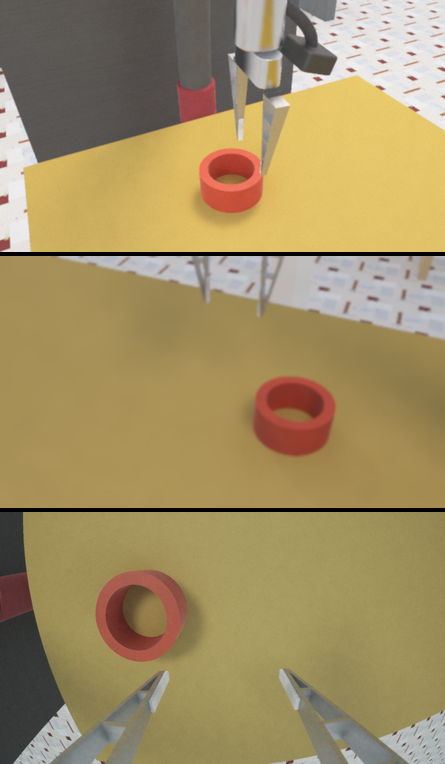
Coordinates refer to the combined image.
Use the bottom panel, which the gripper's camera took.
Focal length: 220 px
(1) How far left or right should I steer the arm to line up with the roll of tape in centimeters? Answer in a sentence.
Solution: The lateral offset of the roll of tape from the gripper fingertips is 13.3cm left.
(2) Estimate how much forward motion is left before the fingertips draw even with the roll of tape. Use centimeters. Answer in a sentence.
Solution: Projected onto the approach axis, the distance from the fingertips to the roll of tape comes to 13.2cm.
